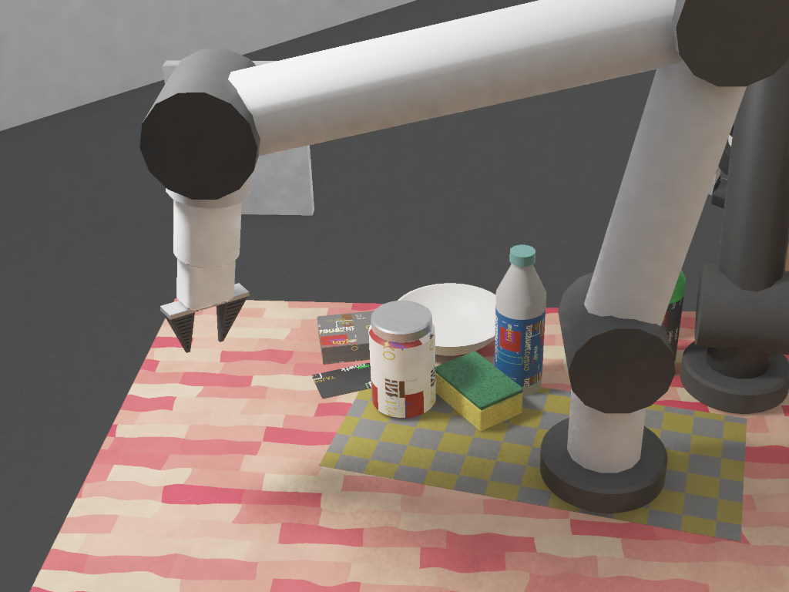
Q: In this image, which is closer: the sponge @ (478, 390) or the bowl @ (458, 316)?
A: sponge
Q: Give me the depth of the card @ (344, 381). [cm] Leave out the unit.
A: 141
Q: Quick one: depth of the box @ (344, 337), in cm? Leave out the unit.
A: 144
